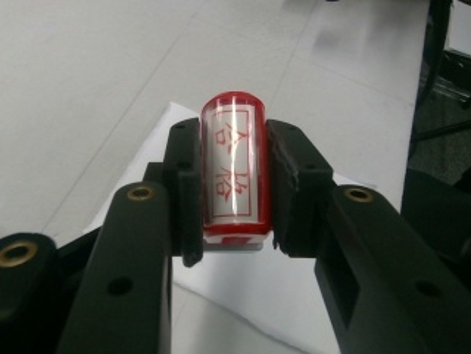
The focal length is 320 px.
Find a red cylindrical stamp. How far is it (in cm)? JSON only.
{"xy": [234, 176], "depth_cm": 9.9}
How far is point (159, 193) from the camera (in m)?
0.079
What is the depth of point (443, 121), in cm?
108.6
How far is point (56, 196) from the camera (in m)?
0.194
